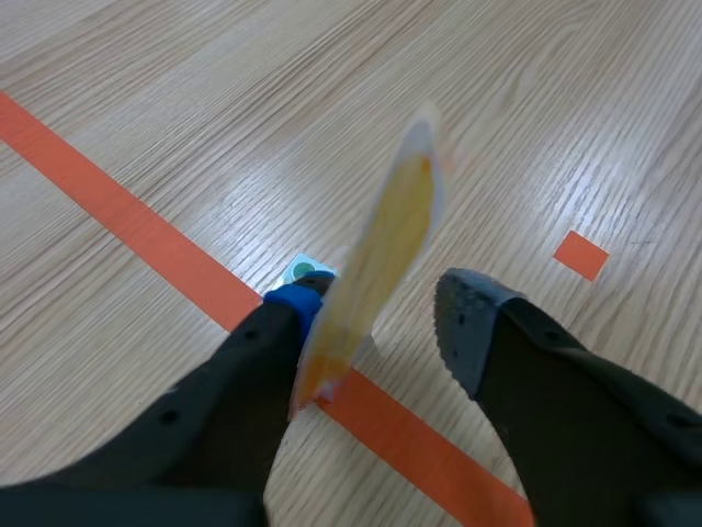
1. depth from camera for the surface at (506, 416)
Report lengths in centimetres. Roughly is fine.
Around 11 centimetres.
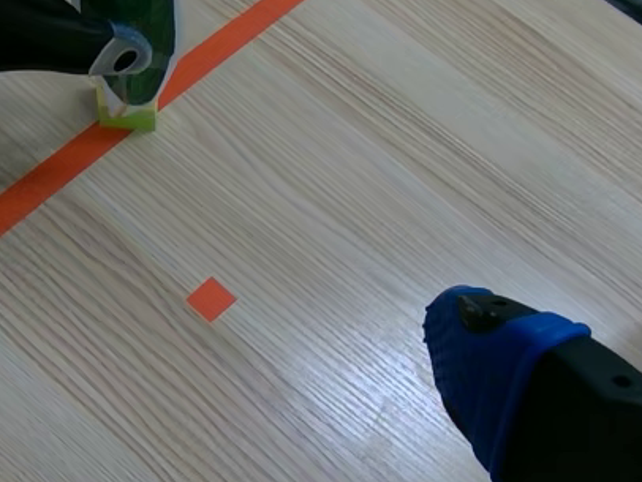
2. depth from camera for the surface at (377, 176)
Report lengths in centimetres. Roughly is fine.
Around 39 centimetres.
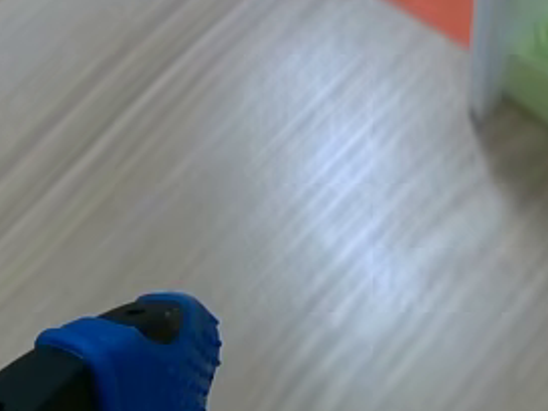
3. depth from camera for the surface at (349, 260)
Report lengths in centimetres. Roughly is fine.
Around 20 centimetres.
